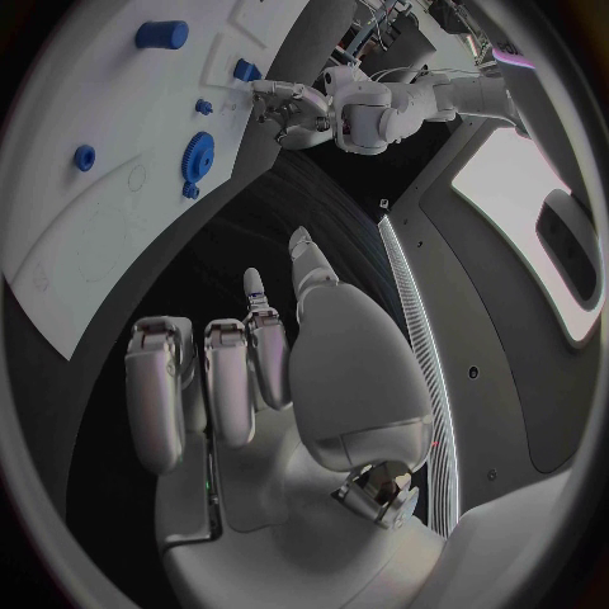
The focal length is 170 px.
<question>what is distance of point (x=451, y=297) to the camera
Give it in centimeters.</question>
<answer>121.3 cm</answer>
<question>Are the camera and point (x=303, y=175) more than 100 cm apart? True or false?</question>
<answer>true</answer>
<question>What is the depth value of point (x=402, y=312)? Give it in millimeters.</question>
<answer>1686 mm</answer>
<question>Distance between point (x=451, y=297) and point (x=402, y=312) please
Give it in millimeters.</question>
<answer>553 mm</answer>
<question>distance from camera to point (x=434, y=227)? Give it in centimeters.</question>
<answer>163.0 cm</answer>
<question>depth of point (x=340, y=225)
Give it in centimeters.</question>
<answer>176.7 cm</answer>
